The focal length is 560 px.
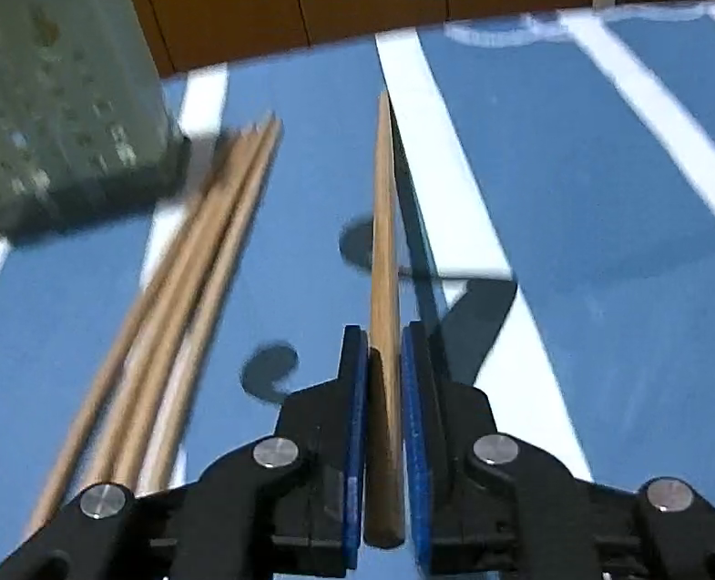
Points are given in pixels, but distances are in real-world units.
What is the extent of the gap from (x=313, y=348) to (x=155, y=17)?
4.504 feet

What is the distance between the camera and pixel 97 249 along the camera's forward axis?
26.8 centimetres

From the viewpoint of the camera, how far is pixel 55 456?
0.639ft

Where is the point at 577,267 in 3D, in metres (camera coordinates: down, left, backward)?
(-0.007, -0.087, -0.213)

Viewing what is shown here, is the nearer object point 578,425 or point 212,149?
point 578,425

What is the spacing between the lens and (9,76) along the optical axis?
0.21 m

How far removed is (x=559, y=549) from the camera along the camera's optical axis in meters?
0.06

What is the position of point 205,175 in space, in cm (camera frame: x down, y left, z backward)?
(-6.0, 8.2, -29.1)

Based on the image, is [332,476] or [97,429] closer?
[332,476]

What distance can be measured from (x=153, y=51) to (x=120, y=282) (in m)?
1.33

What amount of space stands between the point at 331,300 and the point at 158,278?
0.269 ft

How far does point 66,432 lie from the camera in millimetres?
201

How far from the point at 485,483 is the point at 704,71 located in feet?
1.07

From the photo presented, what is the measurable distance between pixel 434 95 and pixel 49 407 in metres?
0.26

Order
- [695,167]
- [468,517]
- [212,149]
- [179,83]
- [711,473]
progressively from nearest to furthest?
1. [468,517]
2. [711,473]
3. [695,167]
4. [212,149]
5. [179,83]

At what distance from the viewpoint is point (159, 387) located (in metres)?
0.21

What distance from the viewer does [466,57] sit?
325mm

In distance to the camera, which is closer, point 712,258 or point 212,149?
point 712,258

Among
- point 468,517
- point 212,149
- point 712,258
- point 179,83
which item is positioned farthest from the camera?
point 179,83

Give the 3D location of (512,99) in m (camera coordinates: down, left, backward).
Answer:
(-0.104, -0.086, -0.290)

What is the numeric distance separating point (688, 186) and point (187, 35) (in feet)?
4.57

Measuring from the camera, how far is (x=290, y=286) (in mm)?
232

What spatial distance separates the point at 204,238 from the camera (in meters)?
0.25
